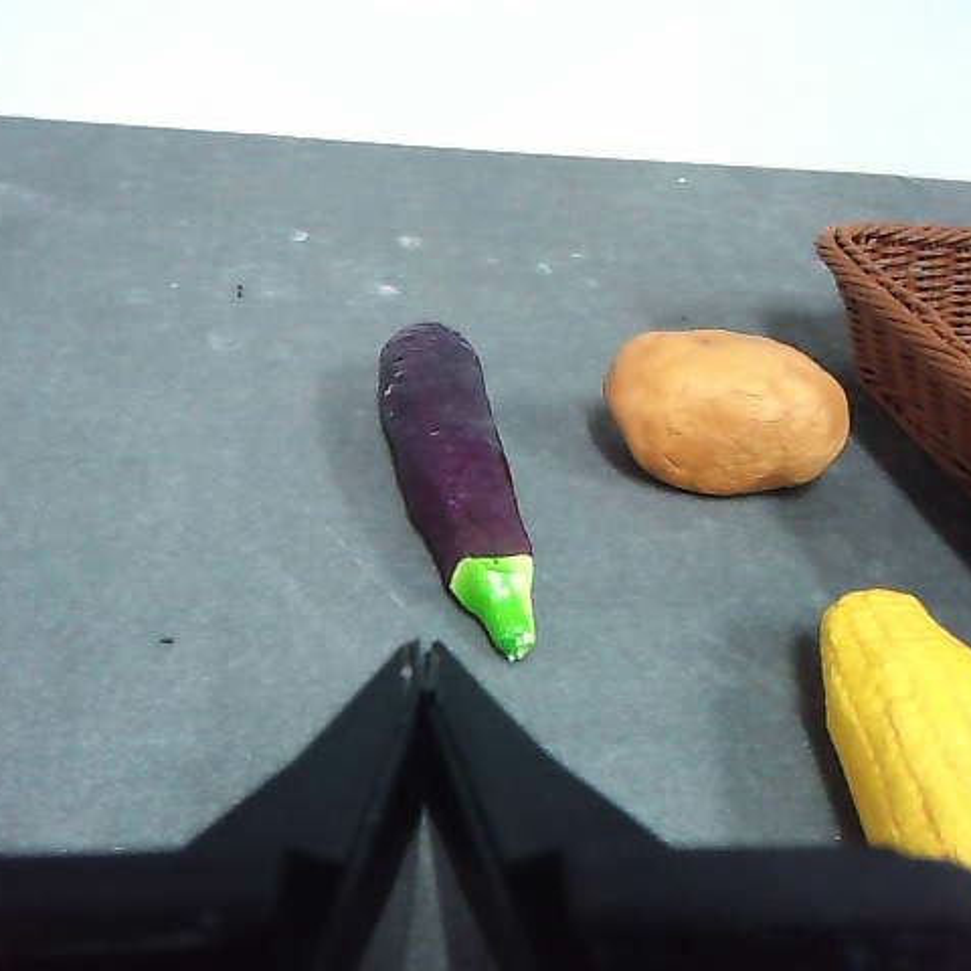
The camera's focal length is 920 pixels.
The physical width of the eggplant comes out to 38 mm.
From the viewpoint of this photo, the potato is 332 mm away.
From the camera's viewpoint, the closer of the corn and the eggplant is the corn.
